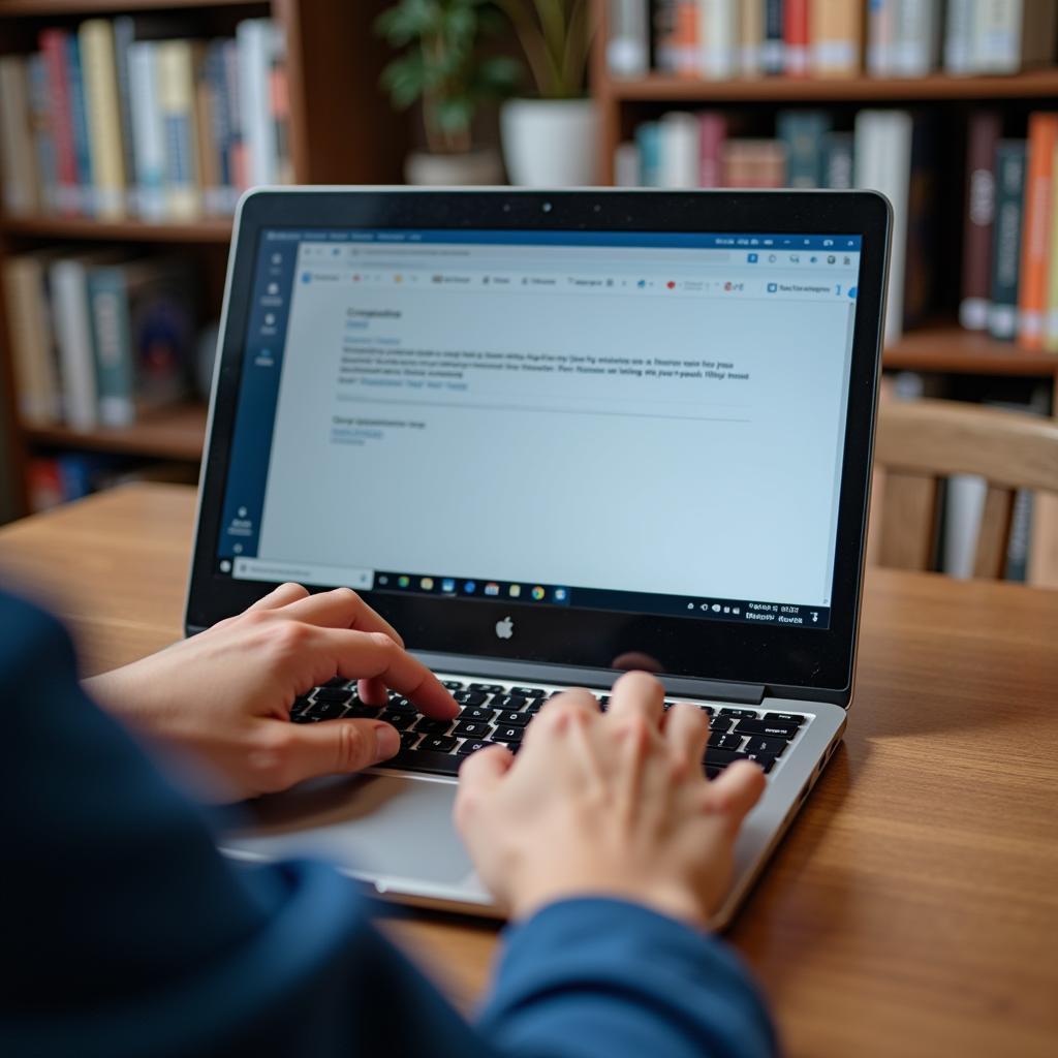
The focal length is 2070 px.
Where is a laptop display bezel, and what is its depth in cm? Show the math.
Location: (571, 622)
Opposite edges: (222, 342), (863, 511)
Span in pixels = sqrt((863 - 222)^2 + (511 - 342)^2) = 663 px
Real span: about 33.3 cm
Distance = focal length * real span / span in pixels = 2070 * 33.3 / 663 = 104.0 cm
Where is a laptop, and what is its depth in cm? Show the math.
Location: (552, 478)
Opposite edges: (186, 611), (874, 362)
Span in pixels = sqrt((874 - 186)^2 + (611 - 362)^2) = 732 px
Real span: about 36.8 cm
Distance = focal length * real span / span in pixels = 2070 * 36.8 / 732 = 104.1 cm
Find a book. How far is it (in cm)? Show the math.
Location: (894, 184)
Opposite edges: (881, 111), (898, 337)
Span in pixels = sqrt((898 - 881)^2 + (337 - 111)^2) = 227 px
Real span: about 21.2 cm
Distance = focal length * real span / span in pixels = 2070 * 21.2 / 227 = 193.3 cm
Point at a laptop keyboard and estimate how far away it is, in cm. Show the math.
Location: (515, 719)
Opposite edges: (290, 715), (794, 737)
Span in pixels = sqrt((794 - 290)^2 + (737 - 715)^2) = 504 px
Real span: about 23.8 cm
Distance = focal length * real span / span in pixels = 2070 * 23.8 / 504 = 97.8 cm
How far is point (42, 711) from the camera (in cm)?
60.6
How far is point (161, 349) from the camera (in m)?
2.483
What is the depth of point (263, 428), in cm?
109.8
